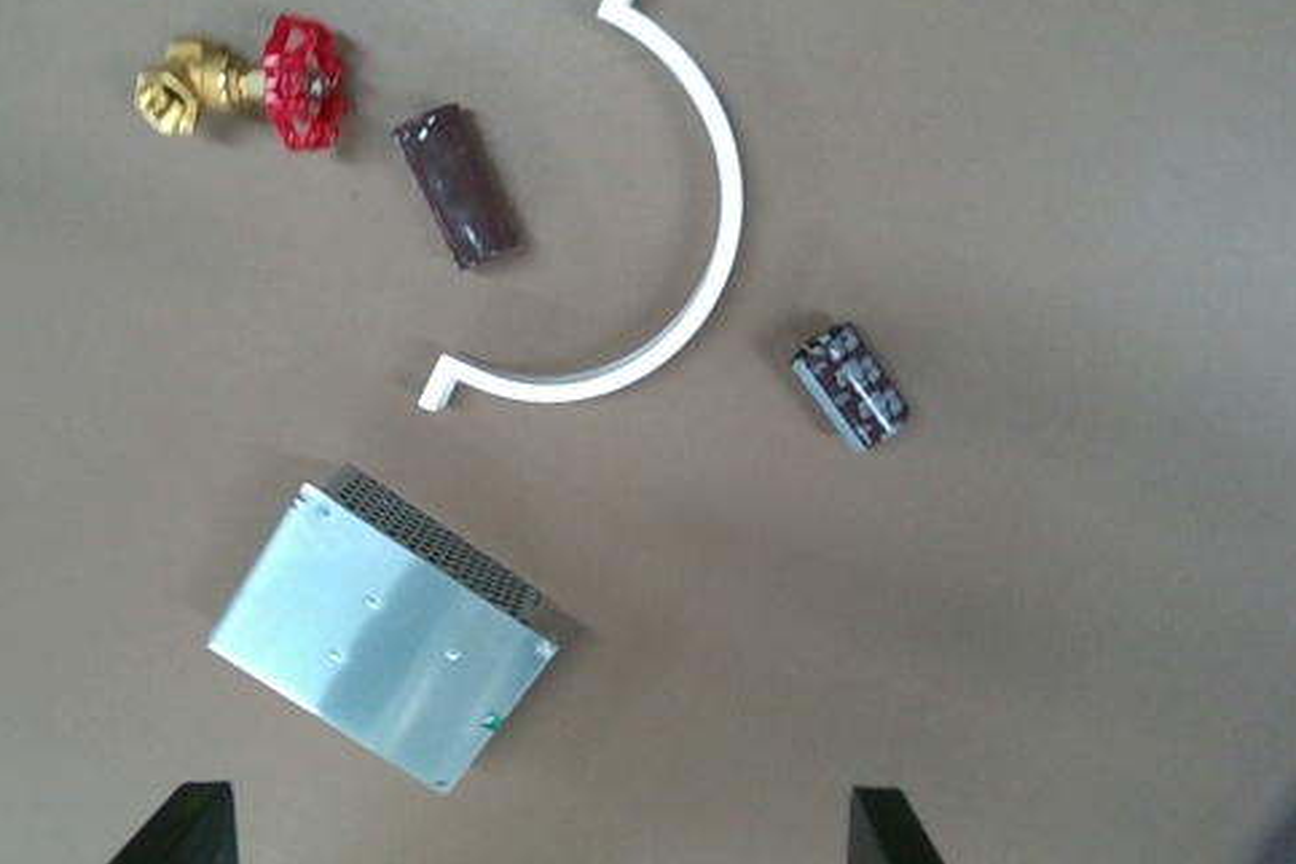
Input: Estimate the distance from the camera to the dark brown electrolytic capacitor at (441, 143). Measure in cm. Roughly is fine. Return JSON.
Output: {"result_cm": 41}
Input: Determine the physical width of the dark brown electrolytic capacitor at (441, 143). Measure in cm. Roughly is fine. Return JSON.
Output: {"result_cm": 3}
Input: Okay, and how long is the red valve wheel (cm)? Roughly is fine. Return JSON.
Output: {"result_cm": 5}
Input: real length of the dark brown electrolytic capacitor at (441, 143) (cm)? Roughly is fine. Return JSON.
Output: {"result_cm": 6}
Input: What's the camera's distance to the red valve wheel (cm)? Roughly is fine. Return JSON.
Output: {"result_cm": 39}
